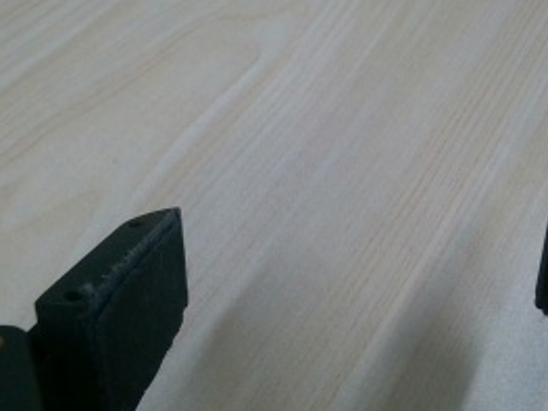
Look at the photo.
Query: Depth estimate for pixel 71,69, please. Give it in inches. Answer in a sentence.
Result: From where the picture was taken, pixel 71,69 is about 6.4 in away.
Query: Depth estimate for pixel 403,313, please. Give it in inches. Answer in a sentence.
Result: From where the picture was taken, pixel 403,313 is about 4.7 in away.
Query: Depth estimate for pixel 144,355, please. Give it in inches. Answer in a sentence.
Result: From where the picture was taken, pixel 144,355 is about 3.1 in away.
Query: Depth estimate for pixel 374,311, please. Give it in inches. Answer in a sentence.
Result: From where the picture was taken, pixel 374,311 is about 4.7 in away.
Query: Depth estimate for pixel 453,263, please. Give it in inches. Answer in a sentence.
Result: From where the picture was taken, pixel 453,263 is about 4.9 in away.
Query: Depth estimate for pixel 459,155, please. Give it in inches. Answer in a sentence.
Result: From where the picture was taken, pixel 459,155 is about 5.6 in away.
